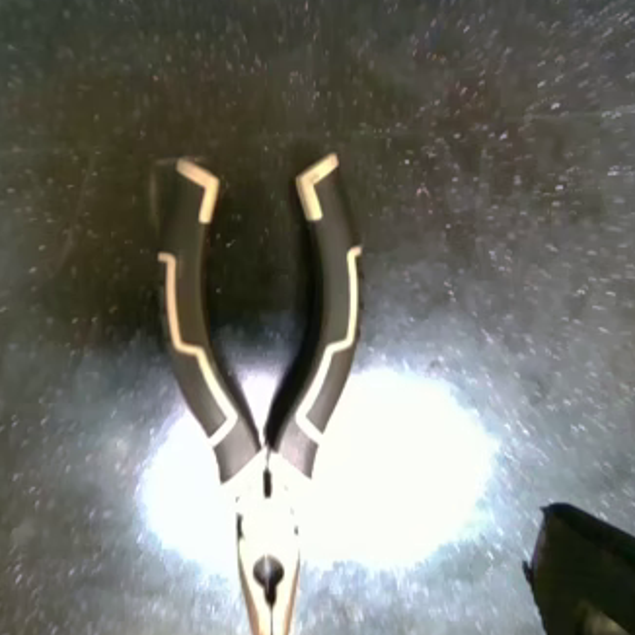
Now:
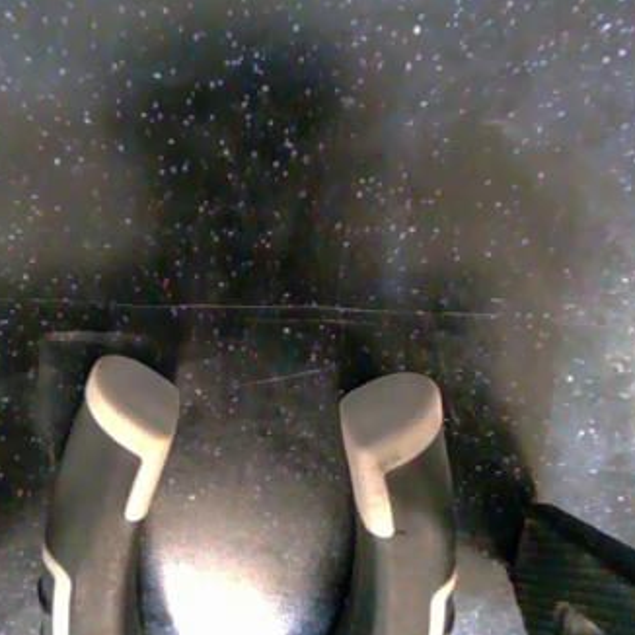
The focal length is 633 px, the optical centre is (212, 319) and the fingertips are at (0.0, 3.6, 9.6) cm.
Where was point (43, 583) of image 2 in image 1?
[160, 273]
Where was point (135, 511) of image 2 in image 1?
[204, 217]
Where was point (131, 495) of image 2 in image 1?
[201, 208]
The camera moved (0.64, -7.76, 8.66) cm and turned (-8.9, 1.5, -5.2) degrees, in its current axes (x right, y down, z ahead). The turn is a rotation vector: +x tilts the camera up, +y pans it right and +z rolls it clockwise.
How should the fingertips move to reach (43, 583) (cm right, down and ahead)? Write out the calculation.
In image 1: (160, 273)
Lens distortion: small
With the camera's turn undone = (160, 273) rotated by (8.9, -1.5, 5.2) degrees = (151, 167)
Shift in y = 167 - 583 = -416 px
Pixels from centre = 167 - 319 = -152 px
Depth = (focal length · move down - pixels from centre · move ahead) / shift = (633 · (-7.76) - (-152) · 8.66) / (-416) = (-4912.08 - (-1316.32)) / (-416) = -3595.76 / (-416) = 8.6 cm
Right of the camera = (x - centre x) · depth / focal length = (43 - 212) · 8.6 / 633 = -2.3 cm
Down from the camera = (y - centre y) · depth / focal length = (583 - 319) · 8.6 / 633 = 3.6 cm
Offset = (right, down, depth) - fingertips = (-2.3, 3.6, 8.6) - (0.0, 3.6, 9.6) = (-2.3, 0.0, -1.0) cm
If I closed now, would that point be between the fingertips? maybe
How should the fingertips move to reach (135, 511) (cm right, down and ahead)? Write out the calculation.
In image 1: (204, 217)
Lens distortion: small
With the camera's turn undone = (204, 217) rotated by (8.9, -1.5, 5.2) degrees = (201, 112)
Shift in y = 112 - 511 = -399 px
Pixels from centre = 112 - 319 = -207 px
Depth = (focal length · move down - pixels from centre · move ahead) / shift = (633 · (-7.76) - (-207) · 8.66) / (-399) = (-4912.08 - (-1792.62)) / (-399) = -3119.46 / (-399) = 7.8 cm
Right of the camera = (x - centre x) · depth / focal length = (135 - 212) · 7.8 / 633 = -0.9 cm
Down from the camera = (y - centre y) · depth / focal length = (511 - 319) · 7.8 / 633 = 2.4 cm
Offset = (right, down, depth) - fingertips = (-0.9, 2.4, 7.8) - (0.0, 3.6, 9.6) = (-0.9, -1.2, -1.8) cm
If I closed now, would that point be between the fingertips? no
